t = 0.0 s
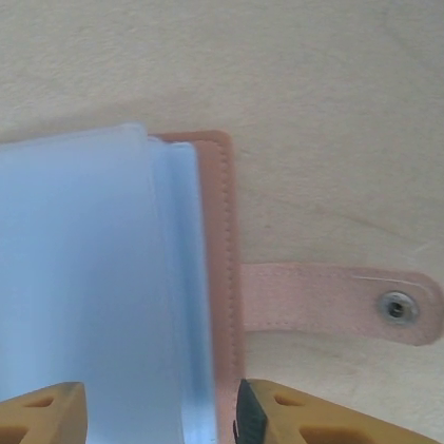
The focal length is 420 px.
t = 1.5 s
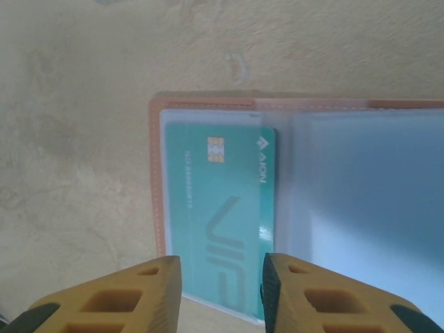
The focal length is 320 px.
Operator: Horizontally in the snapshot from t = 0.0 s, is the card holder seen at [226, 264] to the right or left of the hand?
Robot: right
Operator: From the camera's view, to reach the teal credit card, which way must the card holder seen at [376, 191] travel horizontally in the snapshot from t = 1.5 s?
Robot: left
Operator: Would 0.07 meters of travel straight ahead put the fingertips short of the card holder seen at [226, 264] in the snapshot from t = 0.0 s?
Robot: Nope
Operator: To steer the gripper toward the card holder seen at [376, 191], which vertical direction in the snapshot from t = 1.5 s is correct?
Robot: up
